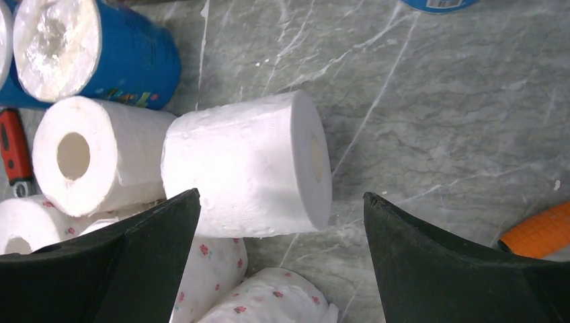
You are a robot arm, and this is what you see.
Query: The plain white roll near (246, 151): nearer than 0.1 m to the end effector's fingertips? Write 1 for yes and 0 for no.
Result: 1
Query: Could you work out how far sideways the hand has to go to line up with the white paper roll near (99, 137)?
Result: left 0.151 m
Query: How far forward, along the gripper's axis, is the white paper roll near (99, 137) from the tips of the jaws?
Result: 0.084 m
